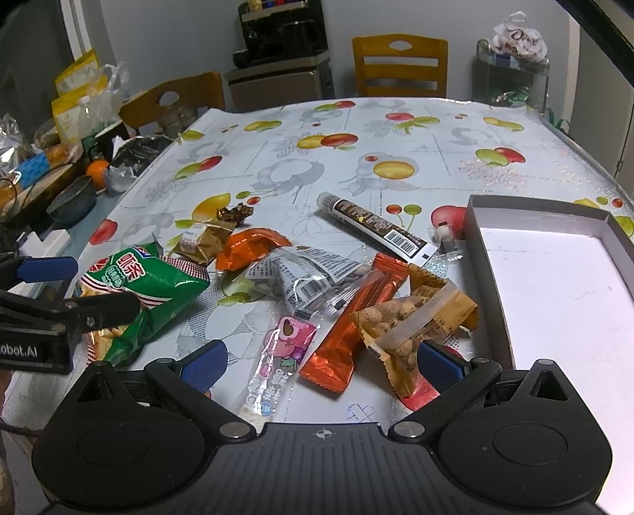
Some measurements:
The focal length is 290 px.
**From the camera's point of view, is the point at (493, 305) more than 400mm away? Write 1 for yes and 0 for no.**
0

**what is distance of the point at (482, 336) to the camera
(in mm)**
191

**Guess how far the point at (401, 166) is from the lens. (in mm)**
370

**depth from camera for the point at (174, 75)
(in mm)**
1233

